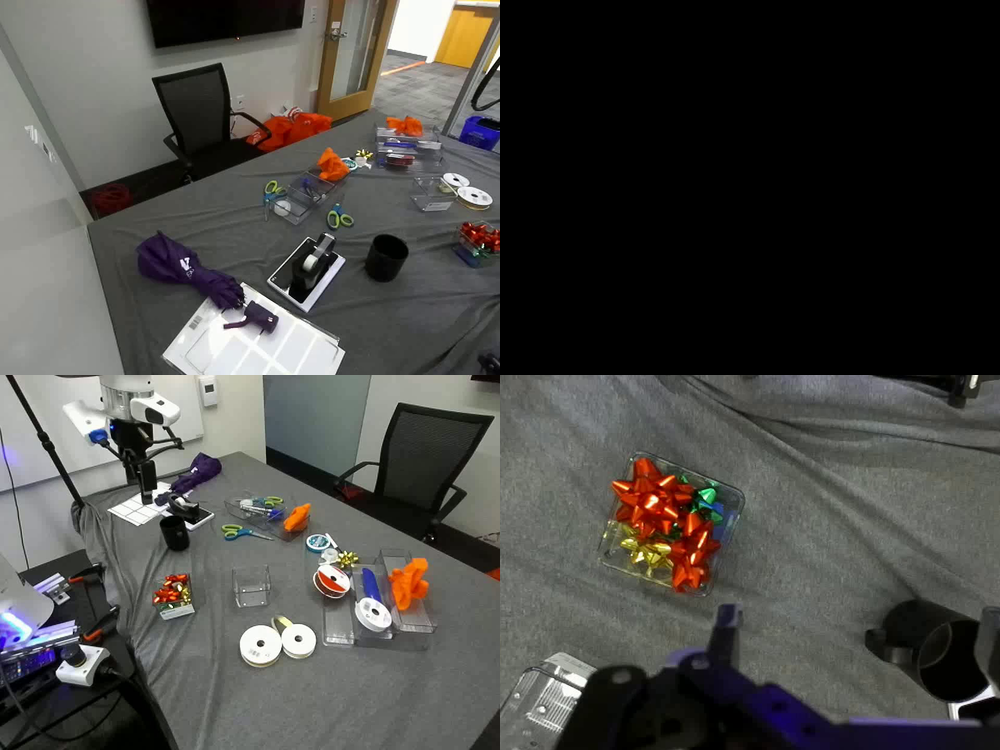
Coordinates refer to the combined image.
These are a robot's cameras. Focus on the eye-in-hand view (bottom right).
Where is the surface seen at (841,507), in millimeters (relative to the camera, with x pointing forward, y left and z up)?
(445, -93, 56)

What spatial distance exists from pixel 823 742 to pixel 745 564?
377 millimetres

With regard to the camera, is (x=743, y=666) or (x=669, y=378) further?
(x=743, y=666)

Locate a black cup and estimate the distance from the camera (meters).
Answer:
[908,627], 0.412 meters

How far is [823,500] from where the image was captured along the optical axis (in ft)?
1.458

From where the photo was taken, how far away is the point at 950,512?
45.2 centimetres

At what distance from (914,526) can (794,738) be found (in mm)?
410

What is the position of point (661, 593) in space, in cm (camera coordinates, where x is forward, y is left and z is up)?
(46.0, 9.0, -3.2)

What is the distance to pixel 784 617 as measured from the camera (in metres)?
0.464

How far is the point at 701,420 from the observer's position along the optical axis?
0.437 metres

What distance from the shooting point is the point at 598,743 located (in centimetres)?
8.7

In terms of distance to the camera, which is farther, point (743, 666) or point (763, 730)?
point (743, 666)

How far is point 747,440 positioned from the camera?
1.451 feet

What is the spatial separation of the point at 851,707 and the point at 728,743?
42.4cm

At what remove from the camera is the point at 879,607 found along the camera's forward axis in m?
0.462

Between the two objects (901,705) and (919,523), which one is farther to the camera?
(901,705)

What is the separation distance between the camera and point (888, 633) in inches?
17.29

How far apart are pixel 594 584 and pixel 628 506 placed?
0.131 metres
